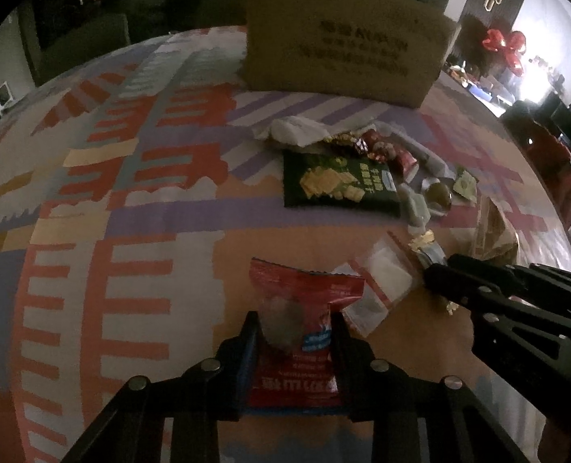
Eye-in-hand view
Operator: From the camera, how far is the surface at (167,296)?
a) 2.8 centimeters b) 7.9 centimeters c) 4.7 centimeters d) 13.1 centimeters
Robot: d) 13.1 centimeters
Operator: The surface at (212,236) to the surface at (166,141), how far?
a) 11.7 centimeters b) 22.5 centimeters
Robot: a) 11.7 centimeters
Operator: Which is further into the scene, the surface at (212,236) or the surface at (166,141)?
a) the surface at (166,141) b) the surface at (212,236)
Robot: a) the surface at (166,141)
